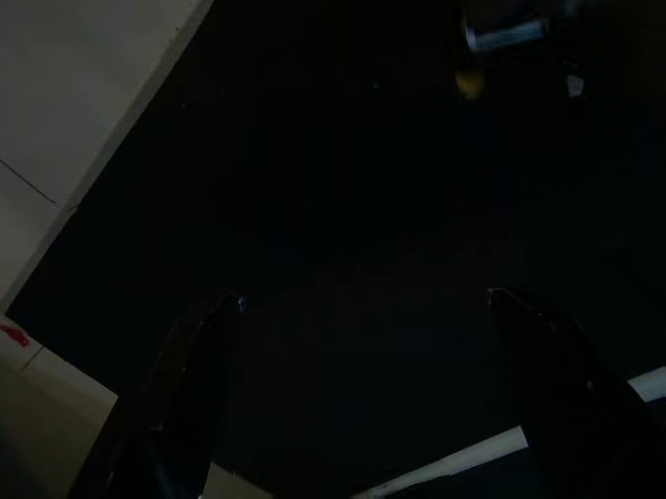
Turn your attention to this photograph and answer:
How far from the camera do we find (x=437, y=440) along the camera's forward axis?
0.39 metres

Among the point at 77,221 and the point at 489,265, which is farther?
the point at 77,221

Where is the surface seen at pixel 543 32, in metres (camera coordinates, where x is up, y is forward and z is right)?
(0.104, 0.203, 0.100)

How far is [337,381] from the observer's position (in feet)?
1.19

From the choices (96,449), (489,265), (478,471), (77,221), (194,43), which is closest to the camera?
(96,449)

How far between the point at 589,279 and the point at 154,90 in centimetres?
29.8

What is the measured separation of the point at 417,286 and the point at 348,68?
15.0cm

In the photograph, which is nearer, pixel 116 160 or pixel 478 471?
pixel 116 160

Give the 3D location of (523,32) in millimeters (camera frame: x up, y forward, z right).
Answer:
(105, 204, 91)

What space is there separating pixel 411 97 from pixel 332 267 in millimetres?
126

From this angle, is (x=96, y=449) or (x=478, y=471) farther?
(x=478, y=471)

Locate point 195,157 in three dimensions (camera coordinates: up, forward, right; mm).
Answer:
(59, 274, -91)

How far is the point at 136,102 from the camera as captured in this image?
0.26m

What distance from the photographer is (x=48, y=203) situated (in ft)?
1.04

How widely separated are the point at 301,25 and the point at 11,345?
1.406ft

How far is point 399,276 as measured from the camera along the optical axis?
0.29 metres

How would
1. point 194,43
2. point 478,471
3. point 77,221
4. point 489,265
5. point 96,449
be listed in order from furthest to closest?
point 478,471 > point 77,221 > point 489,265 > point 194,43 > point 96,449

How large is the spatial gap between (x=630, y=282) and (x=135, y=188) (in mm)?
335

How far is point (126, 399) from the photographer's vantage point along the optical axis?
0.07 metres

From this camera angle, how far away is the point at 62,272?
354 millimetres

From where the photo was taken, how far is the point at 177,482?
0.226 feet

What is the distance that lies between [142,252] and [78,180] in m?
0.07

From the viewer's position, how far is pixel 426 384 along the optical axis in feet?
1.14
